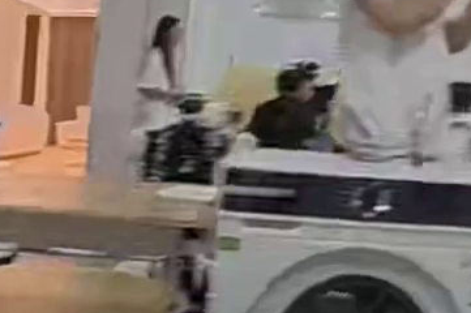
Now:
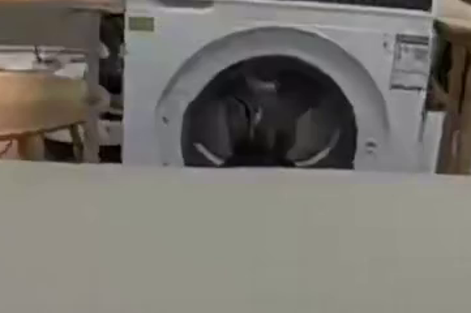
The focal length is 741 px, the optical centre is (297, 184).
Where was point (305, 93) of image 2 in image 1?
[381, 305]
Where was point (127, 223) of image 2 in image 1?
out of view
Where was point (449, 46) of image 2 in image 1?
out of view
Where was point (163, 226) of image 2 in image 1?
out of view
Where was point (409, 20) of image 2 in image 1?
out of view
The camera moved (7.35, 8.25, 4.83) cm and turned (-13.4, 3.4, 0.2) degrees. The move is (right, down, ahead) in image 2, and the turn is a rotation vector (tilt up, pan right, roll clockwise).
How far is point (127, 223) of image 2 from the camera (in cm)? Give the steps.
In image 1: out of view, so can't triangulate
Depth by eye ≈ 75.3 cm
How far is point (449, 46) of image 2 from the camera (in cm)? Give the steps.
In image 1: out of view, so can't triangulate
Depth by eye ≈ 143.8 cm
